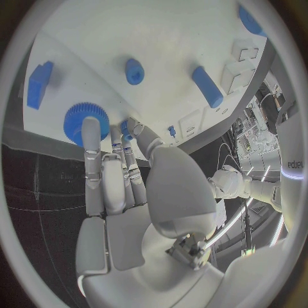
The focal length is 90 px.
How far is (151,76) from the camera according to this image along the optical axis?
0.069 m

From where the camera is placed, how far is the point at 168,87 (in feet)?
0.280

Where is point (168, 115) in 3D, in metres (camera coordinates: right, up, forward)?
(0.031, 0.054, 0.147)

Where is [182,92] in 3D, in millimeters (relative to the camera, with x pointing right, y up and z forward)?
(41, 64, 99)

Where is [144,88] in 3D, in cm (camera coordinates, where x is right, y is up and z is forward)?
(-0.6, 5.3, 7.8)

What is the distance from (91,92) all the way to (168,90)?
0.085m

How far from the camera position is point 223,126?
353 mm

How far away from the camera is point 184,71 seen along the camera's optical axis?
2.79 inches

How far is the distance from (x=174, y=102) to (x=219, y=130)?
45.3 cm

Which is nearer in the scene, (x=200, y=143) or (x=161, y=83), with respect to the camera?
(x=161, y=83)

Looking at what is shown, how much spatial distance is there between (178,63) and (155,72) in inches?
0.93

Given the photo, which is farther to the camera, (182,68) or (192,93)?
(192,93)

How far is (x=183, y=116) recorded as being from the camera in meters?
0.170

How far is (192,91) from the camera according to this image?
0.100 metres

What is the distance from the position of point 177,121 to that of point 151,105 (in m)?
0.092

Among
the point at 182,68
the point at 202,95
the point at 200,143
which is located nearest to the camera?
the point at 182,68

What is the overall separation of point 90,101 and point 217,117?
315 mm

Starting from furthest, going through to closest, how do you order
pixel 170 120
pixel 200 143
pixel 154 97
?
pixel 200 143 > pixel 170 120 > pixel 154 97

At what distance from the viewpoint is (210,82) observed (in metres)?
0.063

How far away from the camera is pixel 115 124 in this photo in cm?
12.4

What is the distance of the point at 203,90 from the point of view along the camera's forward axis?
0.069m

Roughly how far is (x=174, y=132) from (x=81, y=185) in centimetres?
71.4

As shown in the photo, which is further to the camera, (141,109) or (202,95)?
(202,95)
